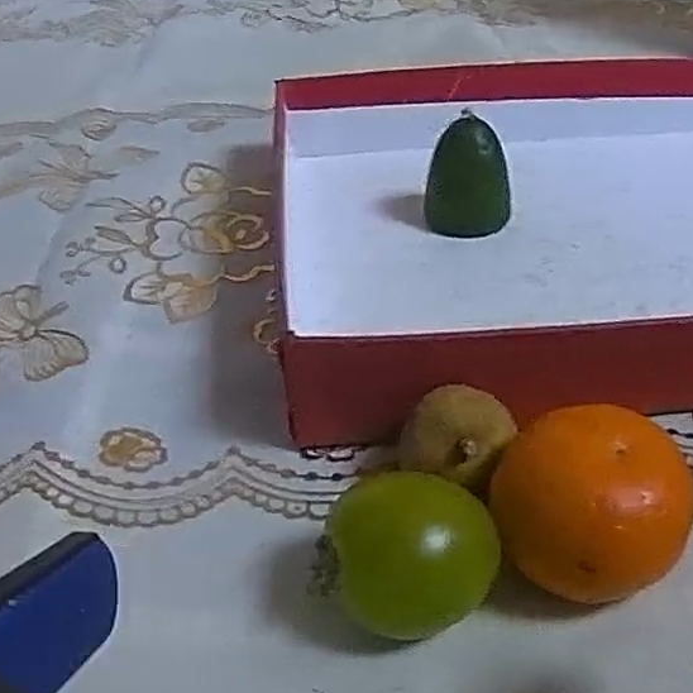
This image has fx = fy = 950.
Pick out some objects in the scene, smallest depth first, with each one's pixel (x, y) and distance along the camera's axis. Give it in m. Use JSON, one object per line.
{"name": "green tomato", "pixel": [409, 555], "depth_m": 0.177}
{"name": "dark green avocado", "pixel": [467, 190], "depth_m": 0.320}

